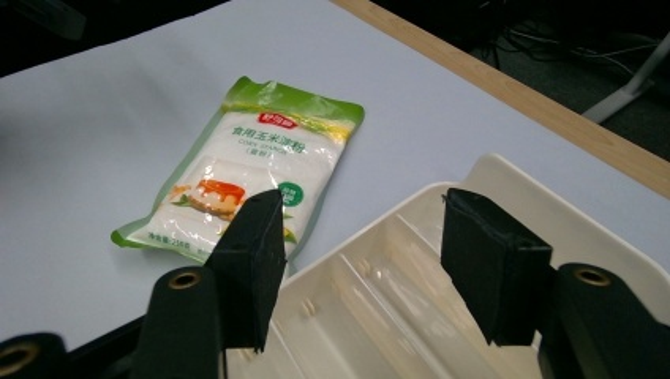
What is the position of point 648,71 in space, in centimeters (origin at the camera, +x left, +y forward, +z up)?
(-117.3, 127.0, 44.2)

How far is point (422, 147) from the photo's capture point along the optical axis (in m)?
0.35

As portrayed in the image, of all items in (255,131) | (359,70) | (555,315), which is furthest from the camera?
(359,70)

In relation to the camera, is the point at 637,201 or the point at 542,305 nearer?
the point at 542,305

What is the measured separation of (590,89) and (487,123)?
1424 millimetres

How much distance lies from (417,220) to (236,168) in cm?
15.9

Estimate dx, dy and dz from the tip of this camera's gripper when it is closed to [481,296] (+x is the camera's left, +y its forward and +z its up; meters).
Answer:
(-0.025, -0.034, -0.016)

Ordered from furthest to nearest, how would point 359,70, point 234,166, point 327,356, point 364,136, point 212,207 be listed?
point 359,70 → point 364,136 → point 234,166 → point 212,207 → point 327,356

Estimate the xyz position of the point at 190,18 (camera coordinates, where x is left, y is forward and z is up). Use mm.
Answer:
(212, 505, 256)

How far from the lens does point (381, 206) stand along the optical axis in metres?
0.30

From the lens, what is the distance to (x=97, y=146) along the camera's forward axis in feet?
1.16

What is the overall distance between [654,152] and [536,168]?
1.27 m

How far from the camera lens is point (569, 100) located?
4.509ft

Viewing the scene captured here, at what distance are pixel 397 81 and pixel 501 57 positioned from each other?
1421 mm

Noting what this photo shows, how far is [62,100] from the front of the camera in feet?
1.30

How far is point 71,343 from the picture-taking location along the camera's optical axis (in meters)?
0.24

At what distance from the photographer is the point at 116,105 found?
0.39 metres

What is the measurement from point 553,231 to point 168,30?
1.727ft

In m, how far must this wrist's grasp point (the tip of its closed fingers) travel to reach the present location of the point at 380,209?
0.19

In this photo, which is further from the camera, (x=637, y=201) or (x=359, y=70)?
(x=359, y=70)

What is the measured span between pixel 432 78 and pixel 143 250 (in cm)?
36.0

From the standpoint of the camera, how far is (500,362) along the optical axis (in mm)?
205

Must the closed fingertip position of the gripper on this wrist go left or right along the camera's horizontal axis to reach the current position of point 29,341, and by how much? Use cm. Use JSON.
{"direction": "left", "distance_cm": 5.8}

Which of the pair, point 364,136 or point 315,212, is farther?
point 364,136

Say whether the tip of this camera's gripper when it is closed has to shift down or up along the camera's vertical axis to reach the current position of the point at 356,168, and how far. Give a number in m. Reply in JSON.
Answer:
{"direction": "up", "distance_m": 0.030}

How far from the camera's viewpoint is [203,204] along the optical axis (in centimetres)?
27.3

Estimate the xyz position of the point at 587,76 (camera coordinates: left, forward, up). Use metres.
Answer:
(-1.092, 1.465, 0.492)
